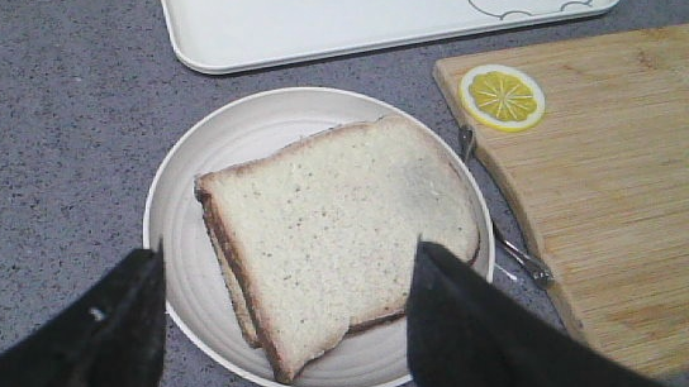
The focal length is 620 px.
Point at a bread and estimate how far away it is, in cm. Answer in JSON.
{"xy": [316, 225], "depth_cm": 34.6}
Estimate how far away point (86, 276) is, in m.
0.353
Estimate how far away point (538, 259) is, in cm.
36.7
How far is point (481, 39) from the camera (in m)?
0.492
